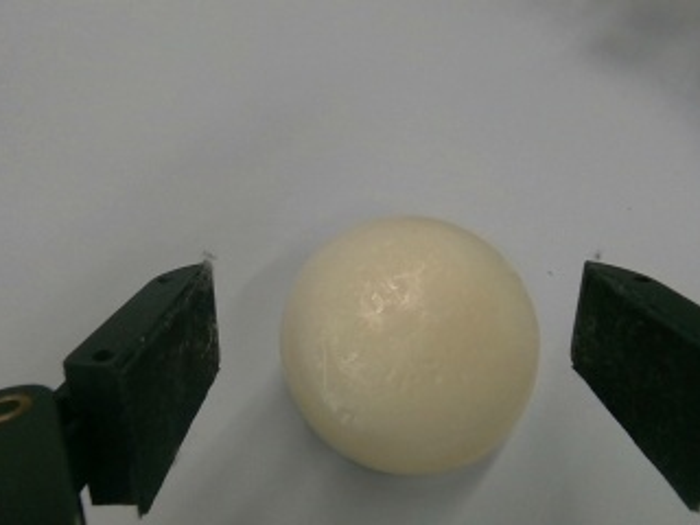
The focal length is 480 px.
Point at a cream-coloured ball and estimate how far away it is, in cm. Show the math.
Location: (412, 331)
Endpoints: (410, 217), (410, 473)
Size in the image = 473 - 217 = 256 px
Physical size ≈ 6.6 cm
Depth = focal length · physical size / size in the image = 480 · 6.6 / 256 = 12.4 cm
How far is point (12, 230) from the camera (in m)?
0.16
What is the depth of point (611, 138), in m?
0.19
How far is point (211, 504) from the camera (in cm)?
12.7
